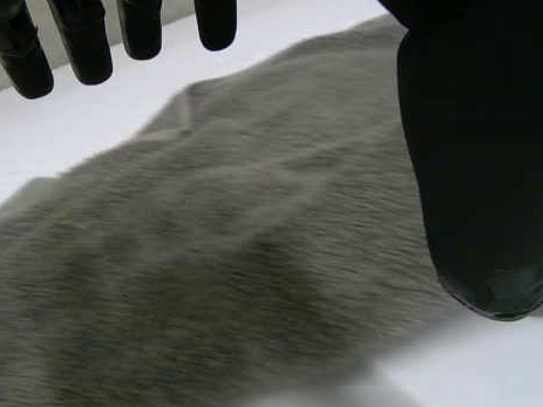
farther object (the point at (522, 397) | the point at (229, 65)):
point at (229, 65)
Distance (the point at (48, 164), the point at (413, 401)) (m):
0.40
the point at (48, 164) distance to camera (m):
0.46
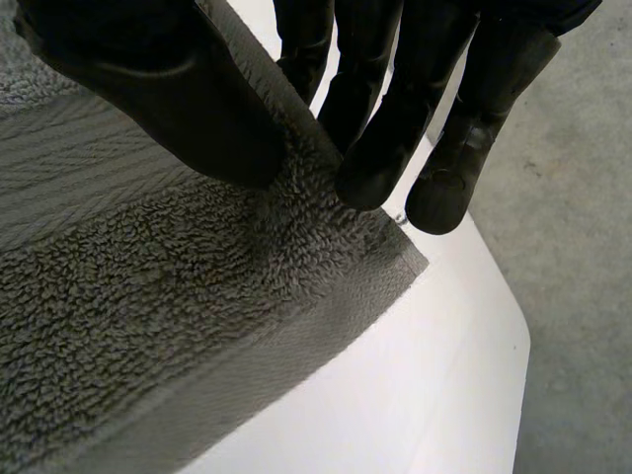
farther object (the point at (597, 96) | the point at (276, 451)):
point at (597, 96)
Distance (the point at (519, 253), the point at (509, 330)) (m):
0.13
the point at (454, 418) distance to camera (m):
0.34
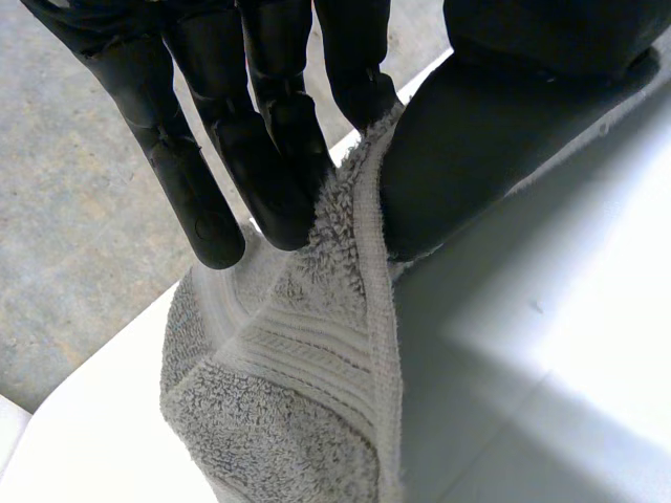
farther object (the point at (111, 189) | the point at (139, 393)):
point at (111, 189)
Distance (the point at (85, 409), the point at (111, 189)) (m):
0.28
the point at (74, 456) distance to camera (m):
0.41
